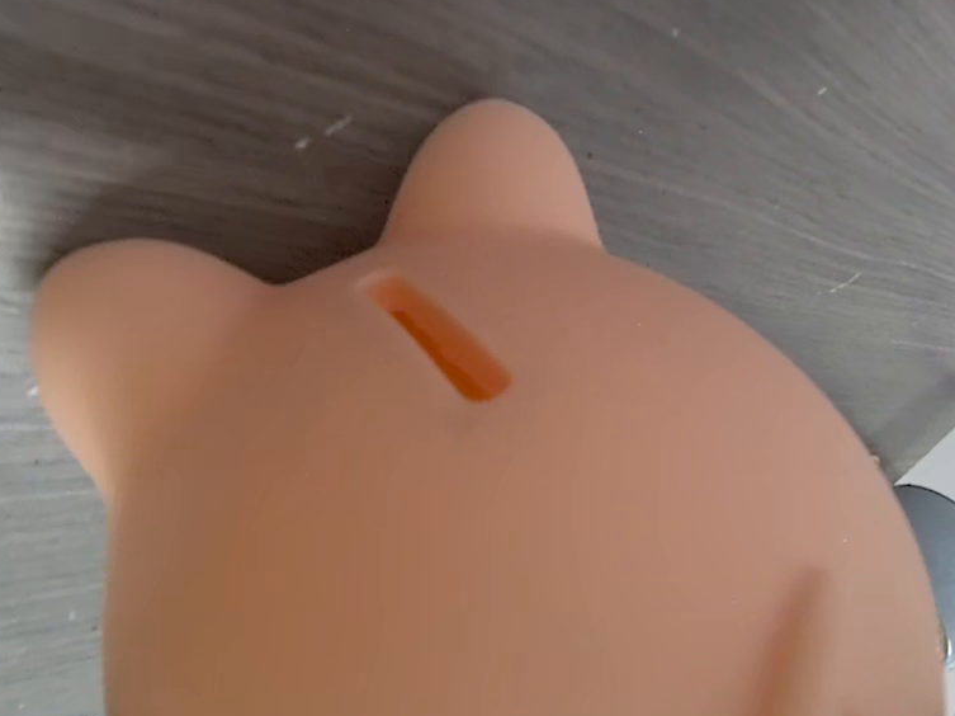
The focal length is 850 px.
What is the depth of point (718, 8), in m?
0.150
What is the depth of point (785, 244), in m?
0.229
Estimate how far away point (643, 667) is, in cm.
7.6
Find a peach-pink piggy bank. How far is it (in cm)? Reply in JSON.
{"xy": [526, 648], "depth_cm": 7.5}
